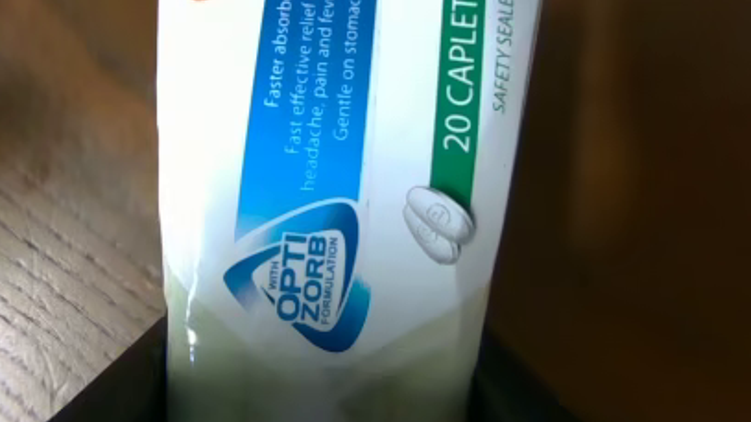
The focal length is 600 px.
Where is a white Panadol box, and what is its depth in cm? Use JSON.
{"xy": [345, 61], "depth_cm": 7.3}
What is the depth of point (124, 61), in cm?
13.2
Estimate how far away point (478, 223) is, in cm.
7.3
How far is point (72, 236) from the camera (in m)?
0.129
